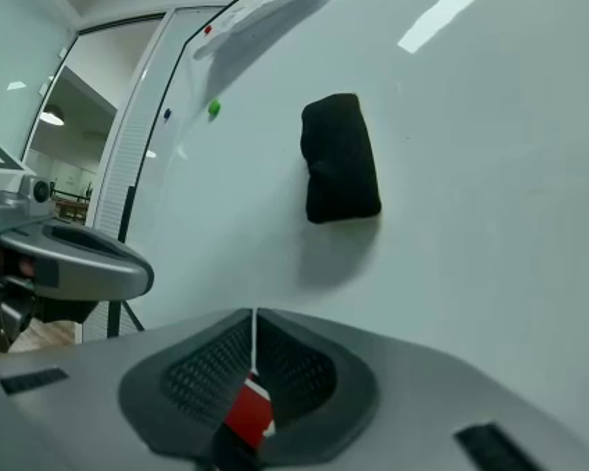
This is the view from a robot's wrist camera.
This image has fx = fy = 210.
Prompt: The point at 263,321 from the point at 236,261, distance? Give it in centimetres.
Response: Just about 15.5 centimetres.

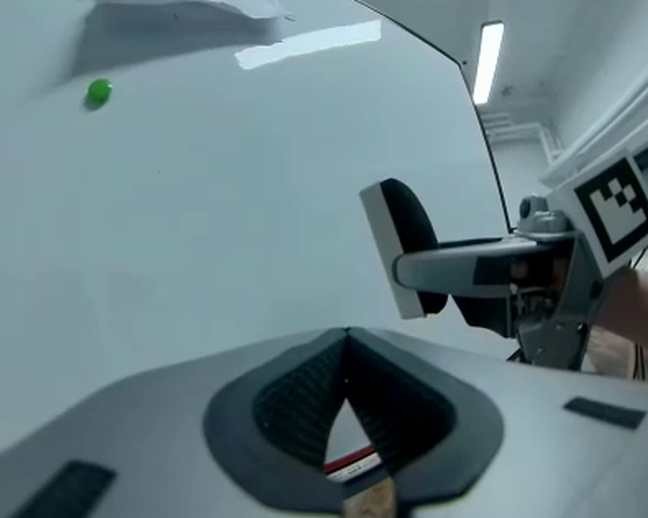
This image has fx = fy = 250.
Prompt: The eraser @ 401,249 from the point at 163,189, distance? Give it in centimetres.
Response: Just about 23.0 centimetres.

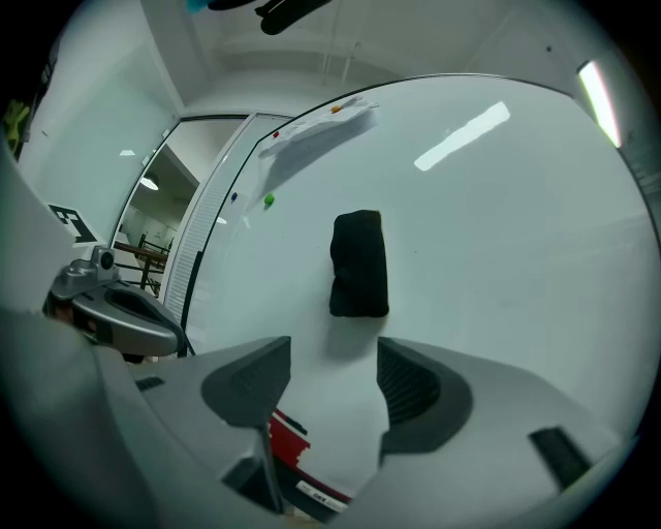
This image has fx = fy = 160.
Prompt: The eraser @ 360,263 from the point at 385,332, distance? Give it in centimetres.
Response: Just about 6.9 centimetres.

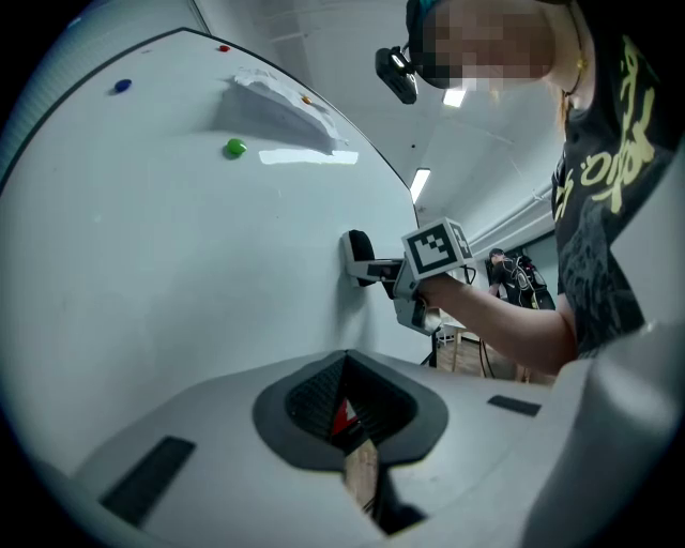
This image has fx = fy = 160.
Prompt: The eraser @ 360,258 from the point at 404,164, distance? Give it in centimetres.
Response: Just about 311.8 centimetres.

